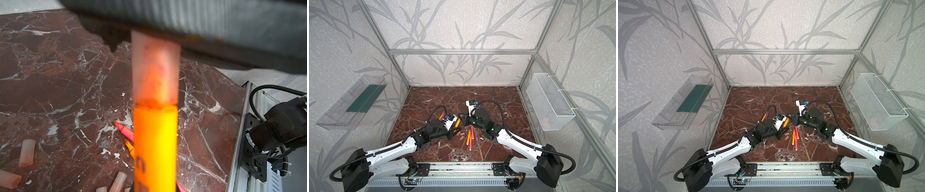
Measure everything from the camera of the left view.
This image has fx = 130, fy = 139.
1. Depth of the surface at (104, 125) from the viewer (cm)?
27.3cm
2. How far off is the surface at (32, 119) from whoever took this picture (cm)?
24.2cm
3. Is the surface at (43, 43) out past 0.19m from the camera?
yep
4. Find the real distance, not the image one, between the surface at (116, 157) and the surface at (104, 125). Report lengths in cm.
6.8cm
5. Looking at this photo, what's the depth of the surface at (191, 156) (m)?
0.288m
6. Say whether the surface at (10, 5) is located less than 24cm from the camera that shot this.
nope
